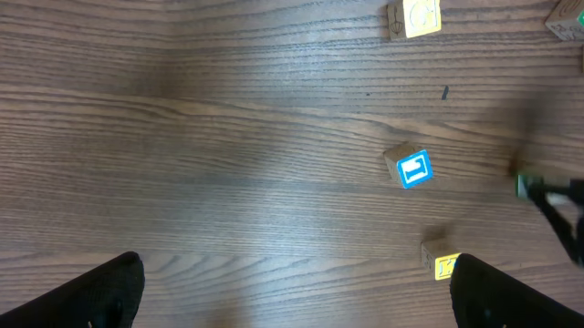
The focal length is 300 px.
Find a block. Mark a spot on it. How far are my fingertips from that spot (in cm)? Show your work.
Where the fingertips would meet: at (290, 269), depth ≈ 9.5 cm
Block: at (414, 18), depth ≈ 23.3 cm
Ahead = object depth - fingertip depth = 23.3 - 9.5 = 13.8 cm
Right of the fingertips ≈ 9.7 cm
Down from the fingertips ≈ -15.0 cm
Total distance = √(ahead² + right² + down²) = √(13.8² + 9.7² + (-15.0)²) = 22.6 cm
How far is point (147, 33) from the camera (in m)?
0.241
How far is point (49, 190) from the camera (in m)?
0.272
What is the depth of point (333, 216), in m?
0.316
